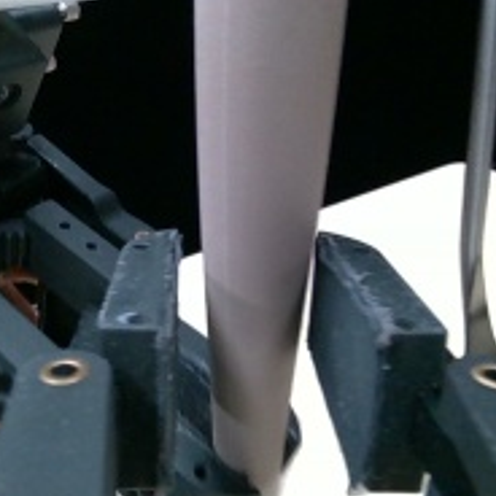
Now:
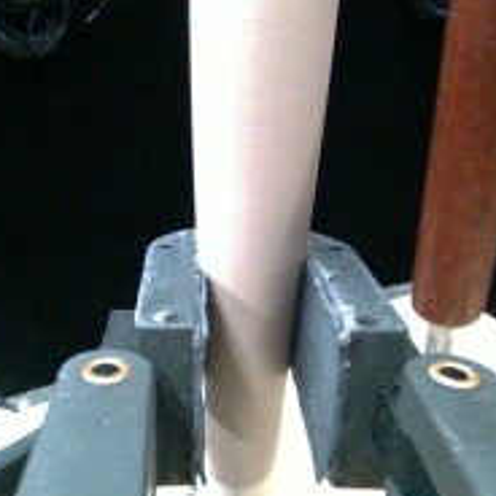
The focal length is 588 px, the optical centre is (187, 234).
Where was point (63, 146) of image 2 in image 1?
[66, 78]
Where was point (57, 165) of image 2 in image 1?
[63, 98]
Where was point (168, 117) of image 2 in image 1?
[169, 39]
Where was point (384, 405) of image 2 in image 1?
on the gripper
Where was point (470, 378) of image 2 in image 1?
on the gripper
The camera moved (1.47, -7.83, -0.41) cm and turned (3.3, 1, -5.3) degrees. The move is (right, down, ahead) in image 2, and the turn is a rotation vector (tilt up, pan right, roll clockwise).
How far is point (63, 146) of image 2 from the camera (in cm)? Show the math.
Match in image 1: (66, 78)
Lens distortion: small
Corrected for the turn = (66, 78) rotated by (-3.3, -1, 5.3) degrees = (70, 102)
Shift in y = 102 - 146 = -44 px
Pixels from centre = 102 - 234 = -132 px
Depth = (focal length * move down - pixels from centre * move ahead) / shift = (588 * (-7.83) - (-132) * (-0.41)) / (-44) = (-4604.04 - 54.12) / (-44) = -4658.16 / (-44) = 105.9 cm
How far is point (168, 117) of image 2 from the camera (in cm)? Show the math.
Match in image 1: (169, 39)
Lens distortion: small
Corrected for the turn = (169, 39) rotated by (-3.3, -1, 5.3) degrees = (175, 75)
Shift in y = 75 - 117 = -42 px
Pixels from centre = 75 - 234 = -159 px
Depth = (focal length * move down - pixels from centre * move ahead) / shift = (588 * (-7.83) - (-159) * (-0.41)) / (-42) = (-4604.04 - 65.19) / (-42) = -4669.23 / (-42) = 111.2 cm
